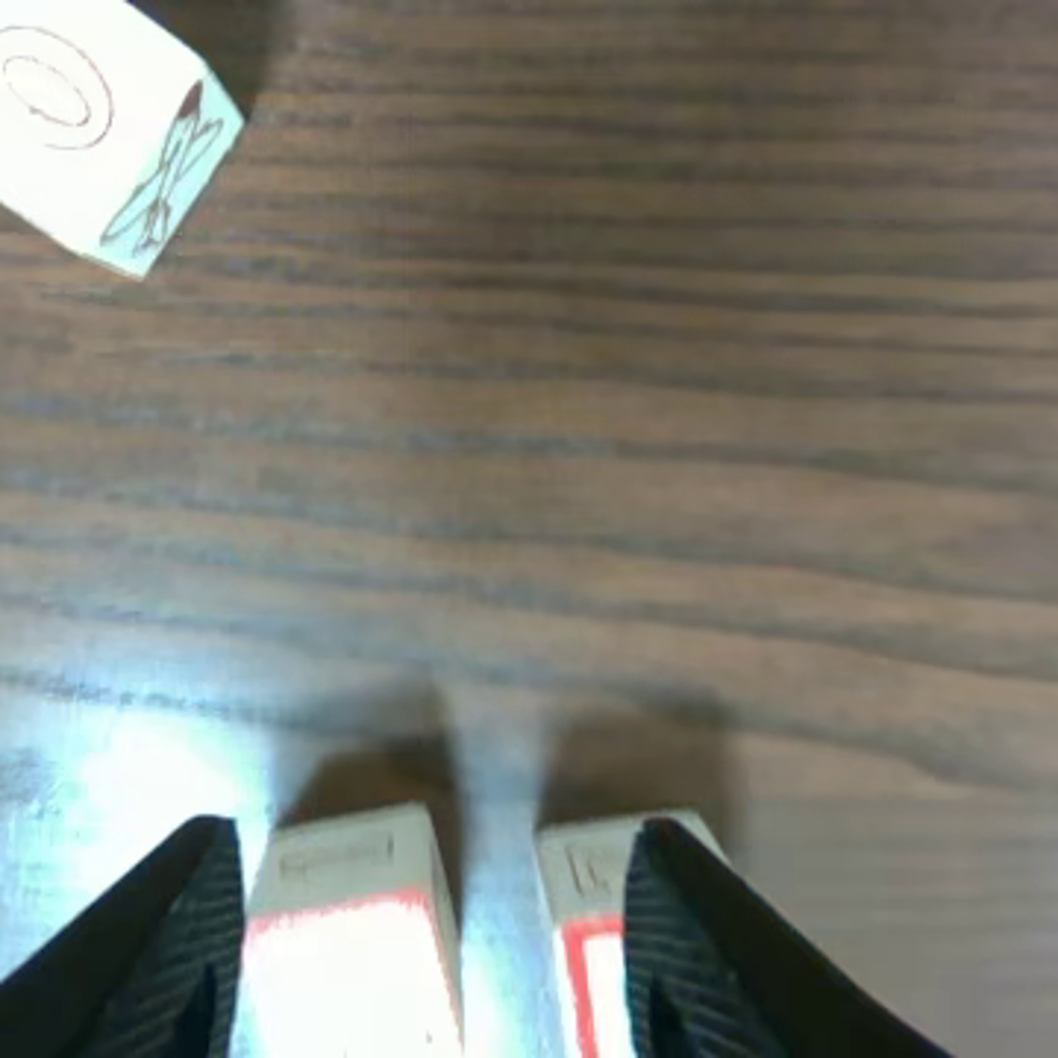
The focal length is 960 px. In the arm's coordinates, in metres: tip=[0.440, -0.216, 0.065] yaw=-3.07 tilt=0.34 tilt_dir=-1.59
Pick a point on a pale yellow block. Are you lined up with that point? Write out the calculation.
Pale yellow block: pixel (74, 133)
Spot straight below the gripper: (406, 677)
Error right in the picture ≈ -0.045 m
Error up in the picture ≈ 0.081 m
Picture right, in the arm's axes = (cos(yaw), sin(yaw)) = (cos(-3.07), sin(-3.07)) = (-0.997, -0.072)
Picture up, in the arm's axes = (-sin(yaw), cos(yaw)) = (0.072, -0.997)
Move = error right * picture right + error up * picture up = -0.045 * (-0.997, -0.072) + 0.081 * (0.072, -0.997) = (0.051, -0.078) m
Goal = tip + move = (0.440, -0.216) + (0.051, -0.078) = (0.491, -0.294) m
Length of the move = sqrt(0.051^2 + (-0.078)^2) = 0.093 m
Lined up (within 0.02 m)? 0.093 >= 0.02, so no
